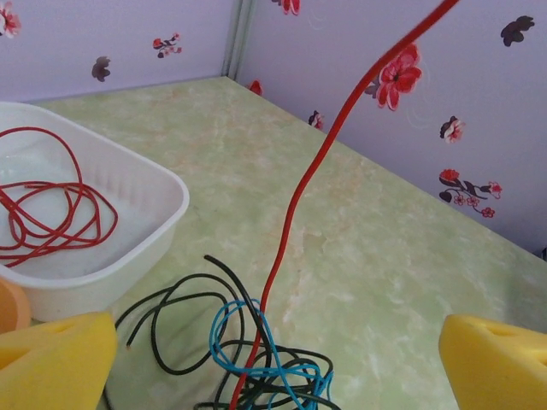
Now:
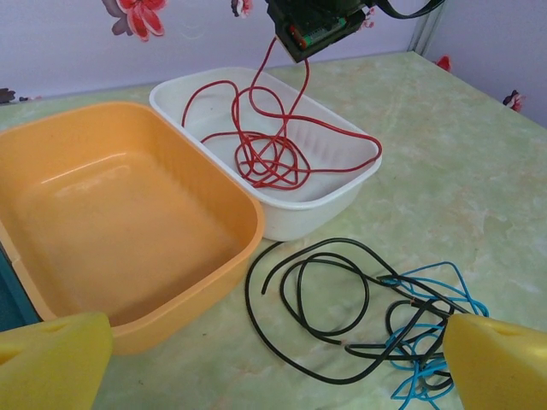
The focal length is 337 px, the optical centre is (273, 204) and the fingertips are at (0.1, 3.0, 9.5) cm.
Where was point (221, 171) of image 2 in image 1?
out of view
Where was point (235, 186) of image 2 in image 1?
out of view
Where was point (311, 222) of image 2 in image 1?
[114, 289]
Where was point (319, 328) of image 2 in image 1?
out of view
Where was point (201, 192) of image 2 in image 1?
out of view
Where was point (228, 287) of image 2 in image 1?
out of view
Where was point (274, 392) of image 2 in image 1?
out of view
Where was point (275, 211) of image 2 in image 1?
[52, 294]
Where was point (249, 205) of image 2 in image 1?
[6, 296]
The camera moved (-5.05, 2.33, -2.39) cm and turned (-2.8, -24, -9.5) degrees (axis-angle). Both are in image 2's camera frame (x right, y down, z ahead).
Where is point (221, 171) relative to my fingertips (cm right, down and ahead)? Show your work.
In image 1: out of view, so can't triangulate
Depth by eye ≈ 29.0 cm
Right of the camera = (x - centre x) * depth / focal length = (221 - 273) * 29.0 / 337 = -4.5 cm
Down from the camera = (y - centre y) * depth / focal length = (171 - 204) * 29.0 / 337 = -2.8 cm
Offset = (right, down, depth) - fingertips = (-4.5, -2.8, 29.0) - (0.1, 3.0, 9.5) = (-4.6, -5.8, 19.5) cm
Between the fingers? no
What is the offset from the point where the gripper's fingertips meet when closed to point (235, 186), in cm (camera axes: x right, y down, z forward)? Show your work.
In image 1: out of view, so can't triangulate
Depth by eye ≈ 28.1 cm
Right of the camera = (x - centre x) * depth / focal length = (235 - 273) * 28.1 / 337 = -3.2 cm
Down from the camera = (y - centre y) * depth / focal length = (186 - 204) * 28.1 / 337 = -1.5 cm
Offset = (right, down, depth) - fingertips = (-3.2, -1.5, 28.1) - (0.1, 3.0, 9.5) = (-3.3, -4.5, 18.6) cm
Between the fingers? no
